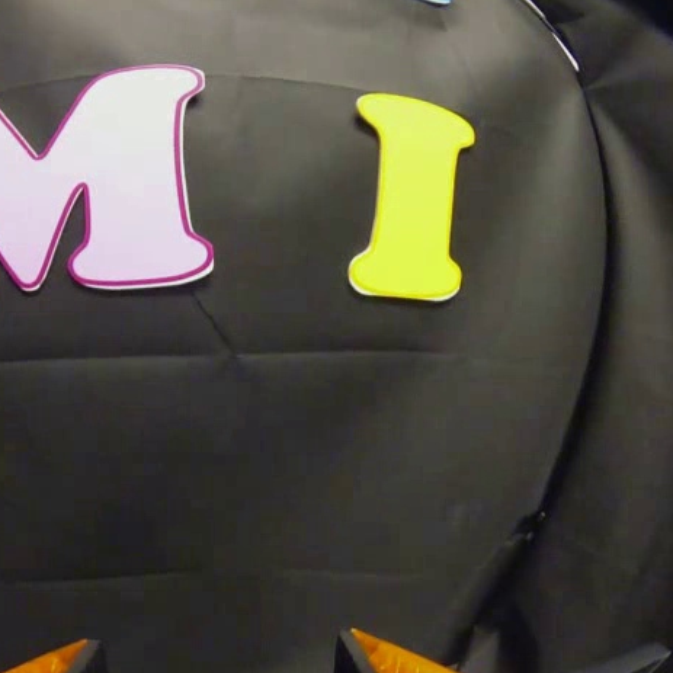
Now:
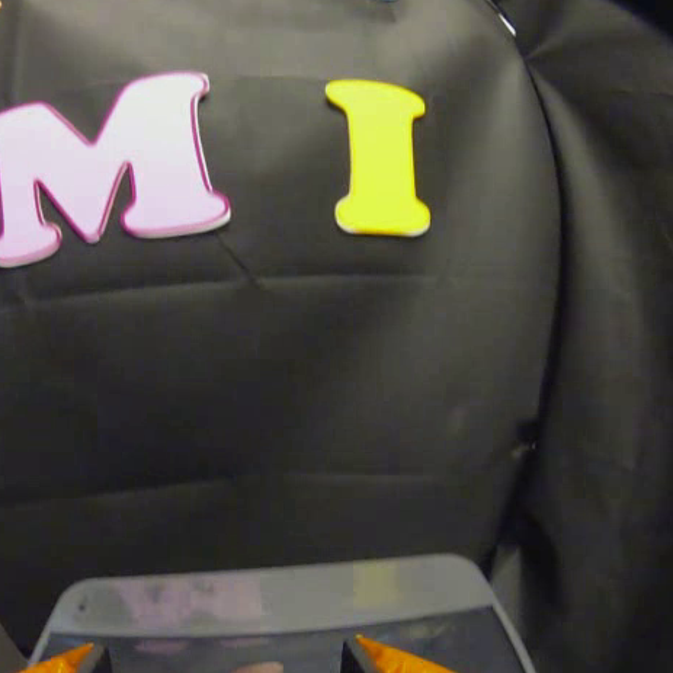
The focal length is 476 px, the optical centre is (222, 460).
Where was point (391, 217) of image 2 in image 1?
[416, 277]
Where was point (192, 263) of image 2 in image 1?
[158, 329]
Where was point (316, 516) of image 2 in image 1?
[283, 618]
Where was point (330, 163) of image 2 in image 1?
[350, 202]
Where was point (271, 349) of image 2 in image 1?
[248, 439]
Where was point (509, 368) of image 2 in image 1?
[518, 460]
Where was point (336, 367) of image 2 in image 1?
[325, 462]
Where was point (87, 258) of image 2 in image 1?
[25, 311]
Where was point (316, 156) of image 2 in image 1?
[332, 191]
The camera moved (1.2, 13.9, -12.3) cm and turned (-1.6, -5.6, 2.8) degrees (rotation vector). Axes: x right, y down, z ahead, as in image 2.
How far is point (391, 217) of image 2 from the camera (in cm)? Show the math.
Match in image 1: (416, 277)
Lens distortion: too large to triangulate
Estimated depth ~ 58.2 cm
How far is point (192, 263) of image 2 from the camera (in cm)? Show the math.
Match in image 1: (158, 329)
Lens distortion: too large to triangulate
Estimated depth ~ 61.4 cm
